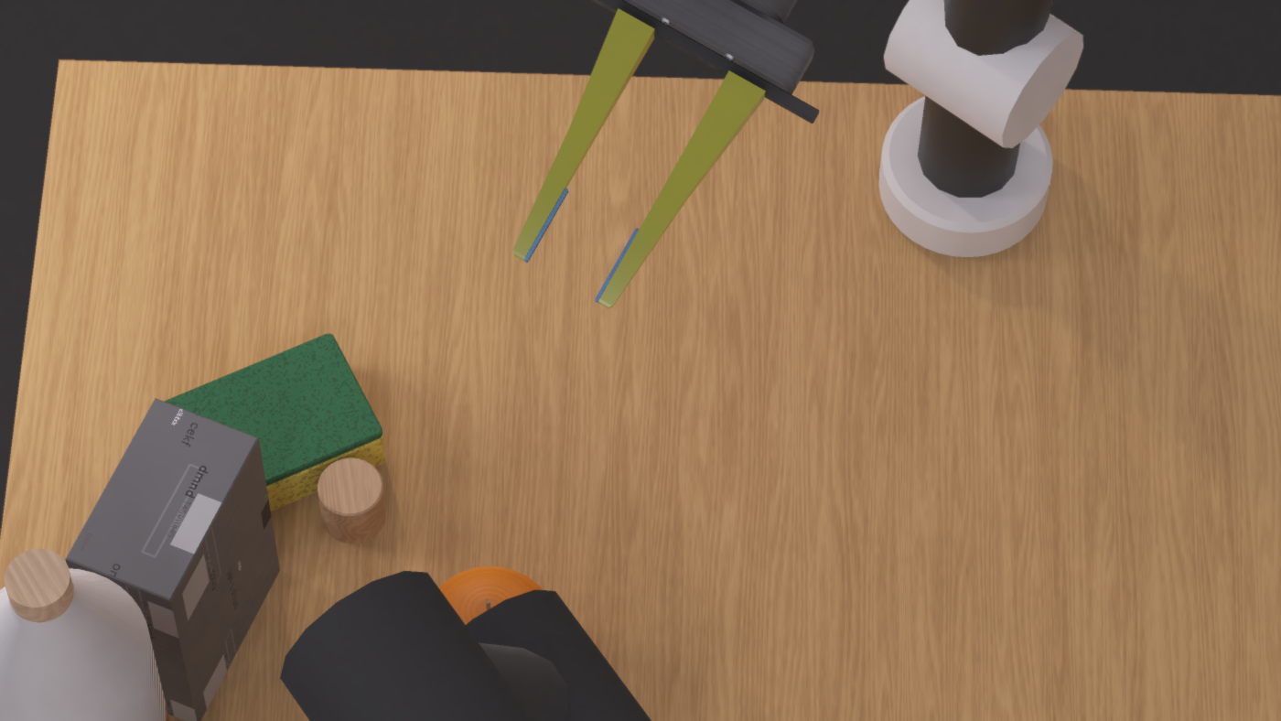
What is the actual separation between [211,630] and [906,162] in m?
0.490

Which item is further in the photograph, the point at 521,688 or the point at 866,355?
the point at 866,355

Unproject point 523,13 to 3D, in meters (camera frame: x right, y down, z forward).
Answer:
(-0.093, -0.278, 3.131)

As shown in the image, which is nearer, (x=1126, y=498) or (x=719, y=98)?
(x=719, y=98)

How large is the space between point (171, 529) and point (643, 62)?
1.198m

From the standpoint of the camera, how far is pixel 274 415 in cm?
214.7

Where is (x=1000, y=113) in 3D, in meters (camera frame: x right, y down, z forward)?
(0.194, -0.133, 2.108)

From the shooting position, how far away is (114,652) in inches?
72.28

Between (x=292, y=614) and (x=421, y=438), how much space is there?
0.420 feet

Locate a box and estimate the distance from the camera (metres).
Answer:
(186, 545), 1.976 metres

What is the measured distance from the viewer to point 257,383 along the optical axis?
2.156m

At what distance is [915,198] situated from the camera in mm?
2222

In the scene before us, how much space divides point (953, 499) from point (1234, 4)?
108.3 centimetres

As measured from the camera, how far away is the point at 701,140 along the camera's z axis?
1810 millimetres

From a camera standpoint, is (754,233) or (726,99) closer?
(726,99)

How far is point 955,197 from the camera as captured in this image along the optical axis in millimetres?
2222

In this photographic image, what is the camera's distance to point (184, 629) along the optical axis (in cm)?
200.3

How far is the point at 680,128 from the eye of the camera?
2.285m
